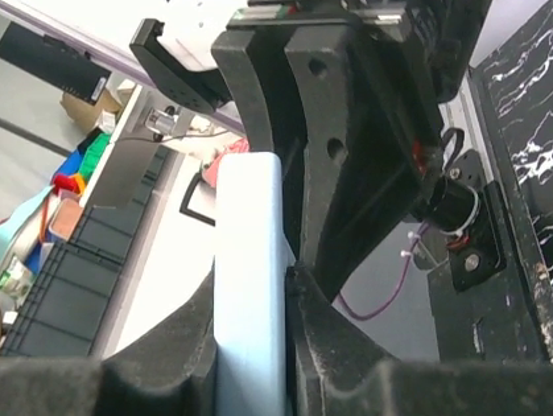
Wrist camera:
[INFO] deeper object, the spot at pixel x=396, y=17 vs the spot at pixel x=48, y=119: the spot at pixel x=48, y=119
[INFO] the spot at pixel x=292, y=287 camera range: 11.8 cm
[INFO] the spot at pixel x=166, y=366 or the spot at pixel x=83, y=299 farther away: the spot at pixel x=83, y=299
